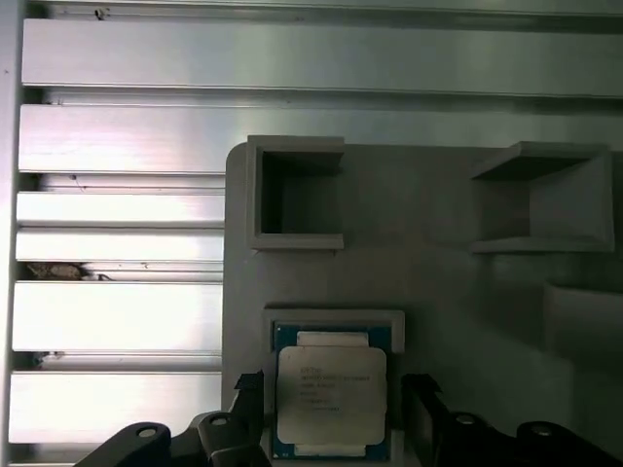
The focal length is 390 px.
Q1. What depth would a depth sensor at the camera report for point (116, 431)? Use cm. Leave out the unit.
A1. 16.9

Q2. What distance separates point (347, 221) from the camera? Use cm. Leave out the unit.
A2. 16.8

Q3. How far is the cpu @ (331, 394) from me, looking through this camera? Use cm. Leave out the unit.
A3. 15.1

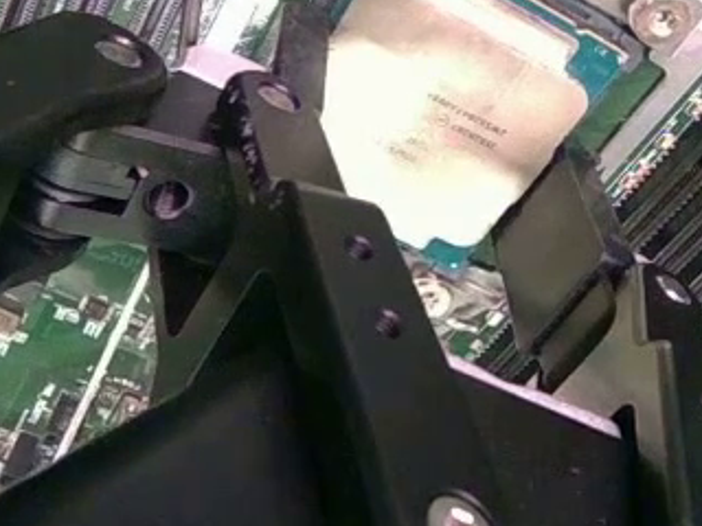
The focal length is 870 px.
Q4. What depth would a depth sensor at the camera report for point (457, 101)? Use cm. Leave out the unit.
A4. 14.2

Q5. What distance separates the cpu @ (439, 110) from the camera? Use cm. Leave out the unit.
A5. 14.3

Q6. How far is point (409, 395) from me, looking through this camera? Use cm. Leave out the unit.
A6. 7.3

